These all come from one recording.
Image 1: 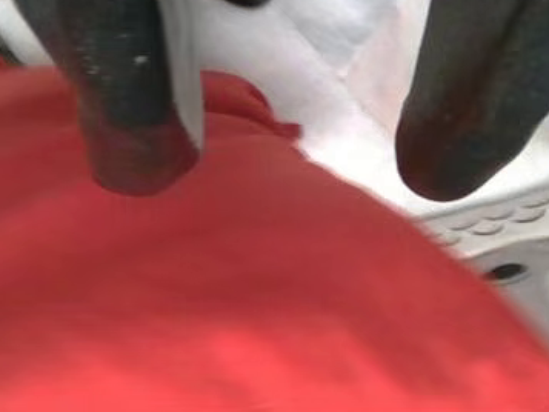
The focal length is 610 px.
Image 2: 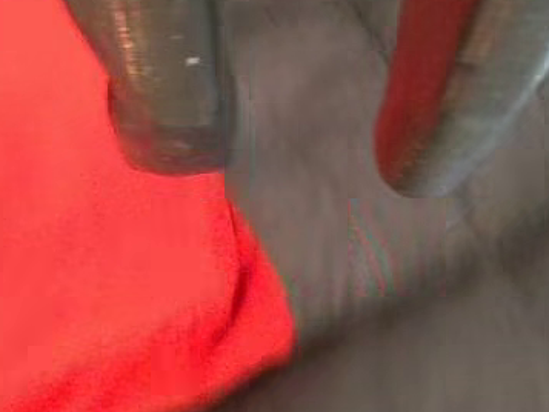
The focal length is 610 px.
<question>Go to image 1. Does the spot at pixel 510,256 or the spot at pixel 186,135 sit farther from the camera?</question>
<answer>spot at pixel 510,256</answer>
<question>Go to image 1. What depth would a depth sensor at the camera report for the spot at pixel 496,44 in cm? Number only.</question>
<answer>6.6</answer>
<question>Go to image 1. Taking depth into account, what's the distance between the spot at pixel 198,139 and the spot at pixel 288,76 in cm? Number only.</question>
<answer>61.3</answer>
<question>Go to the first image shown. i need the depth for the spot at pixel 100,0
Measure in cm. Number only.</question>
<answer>5.9</answer>
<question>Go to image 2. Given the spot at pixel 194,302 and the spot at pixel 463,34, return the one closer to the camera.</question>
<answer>spot at pixel 463,34</answer>
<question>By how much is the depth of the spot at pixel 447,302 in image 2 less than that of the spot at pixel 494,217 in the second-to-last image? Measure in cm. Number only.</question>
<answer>13.1</answer>
